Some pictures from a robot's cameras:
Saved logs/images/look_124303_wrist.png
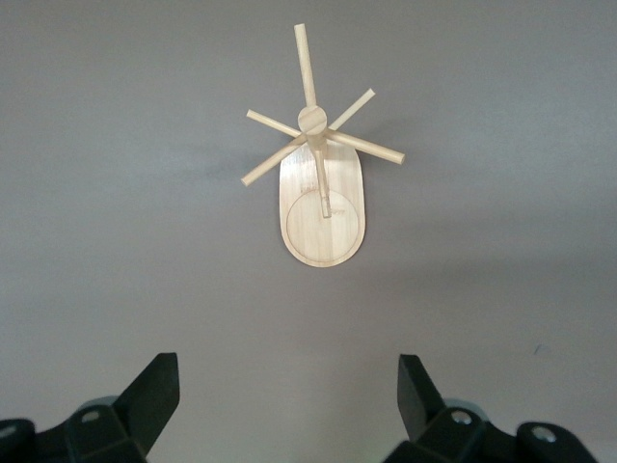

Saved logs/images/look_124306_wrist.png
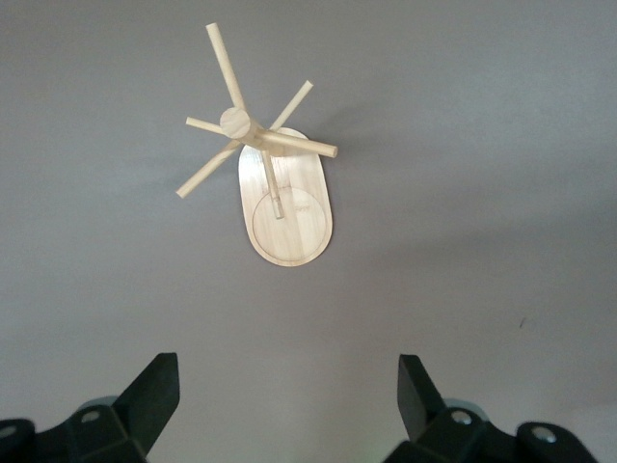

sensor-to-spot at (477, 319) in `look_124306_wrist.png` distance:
627 mm
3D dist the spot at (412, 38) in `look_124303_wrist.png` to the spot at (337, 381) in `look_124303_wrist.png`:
582 mm
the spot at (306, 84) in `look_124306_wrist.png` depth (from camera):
414 mm
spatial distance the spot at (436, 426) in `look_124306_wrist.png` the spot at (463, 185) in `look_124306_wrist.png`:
549 mm
